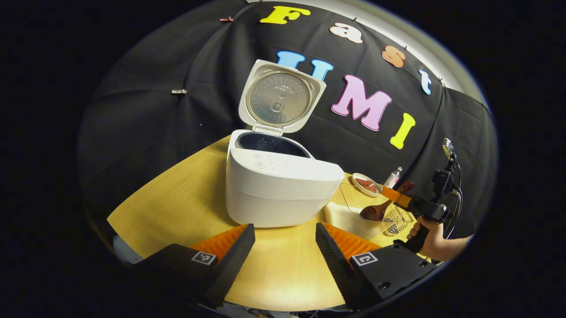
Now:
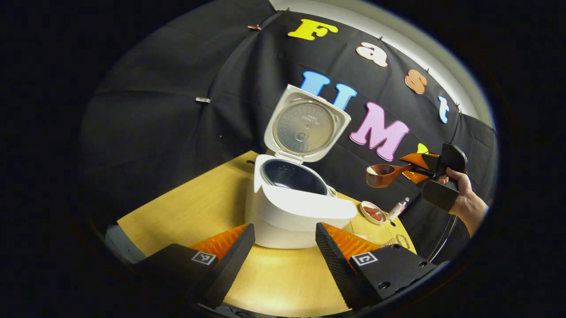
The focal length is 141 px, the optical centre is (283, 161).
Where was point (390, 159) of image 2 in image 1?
[376, 128]
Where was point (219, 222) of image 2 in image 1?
[200, 205]
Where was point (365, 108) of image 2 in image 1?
[343, 80]
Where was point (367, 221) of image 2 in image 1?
[361, 194]
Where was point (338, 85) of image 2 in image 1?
[313, 61]
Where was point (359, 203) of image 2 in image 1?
[350, 175]
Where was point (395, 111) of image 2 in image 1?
[374, 83]
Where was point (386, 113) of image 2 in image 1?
[365, 84]
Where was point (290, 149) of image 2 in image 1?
[267, 121]
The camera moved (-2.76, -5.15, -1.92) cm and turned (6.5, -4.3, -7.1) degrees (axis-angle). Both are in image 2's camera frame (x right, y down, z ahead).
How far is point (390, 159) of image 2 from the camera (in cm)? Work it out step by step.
In image 1: (376, 128)
Lens distortion: too large to triangulate
Depth by eye ≈ 74.2 cm
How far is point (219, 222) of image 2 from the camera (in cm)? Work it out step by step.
In image 1: (200, 205)
Lens distortion: too large to triangulate
Depth by eye ≈ 30.7 cm
